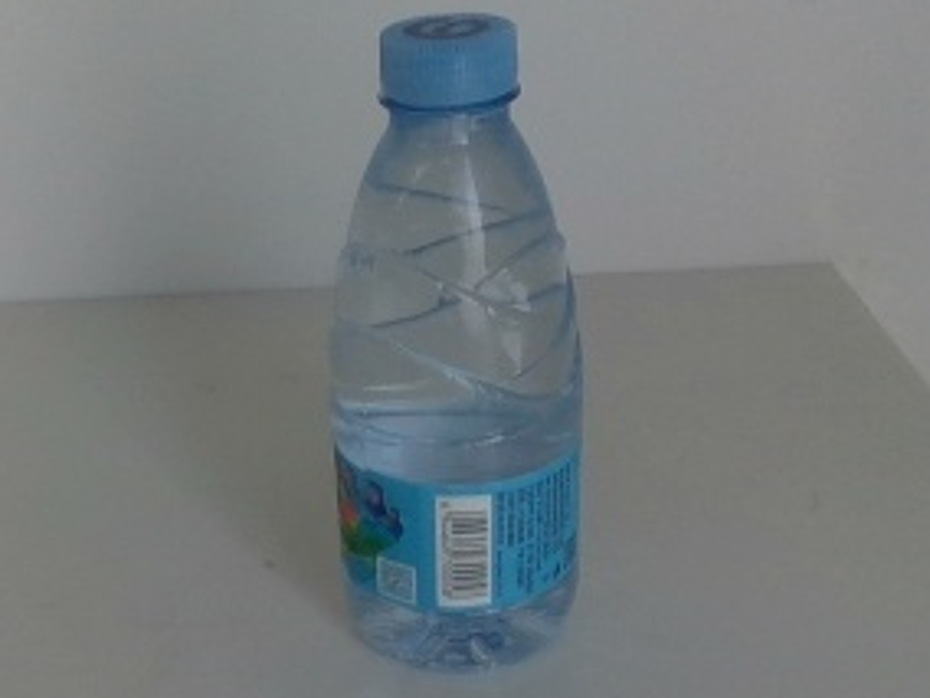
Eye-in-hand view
how wide the blue cap is? Use a full sentence. -> The breadth of the blue cap is about 3.0 cm.
What is the distance between the camera and the bottle near column 453, row 296? Use a full sentence. -> The estimated depth of the bottle near column 453, row 296 from the camera is 35.0 cm.
Guess how far the blue cap is from the lens. Use a full sentence. -> The range from the camera to the blue cap is 32.2 cm.
